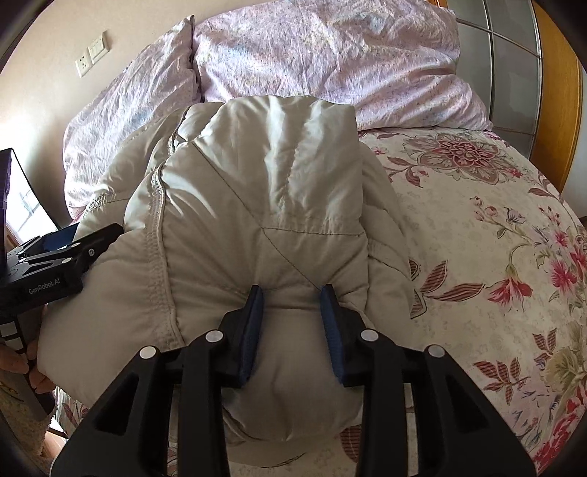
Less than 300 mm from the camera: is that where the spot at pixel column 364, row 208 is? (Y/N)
Y.
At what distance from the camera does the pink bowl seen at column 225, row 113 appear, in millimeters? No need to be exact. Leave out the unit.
Pink bowl not visible.
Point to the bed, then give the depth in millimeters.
column 477, row 239, 151 mm
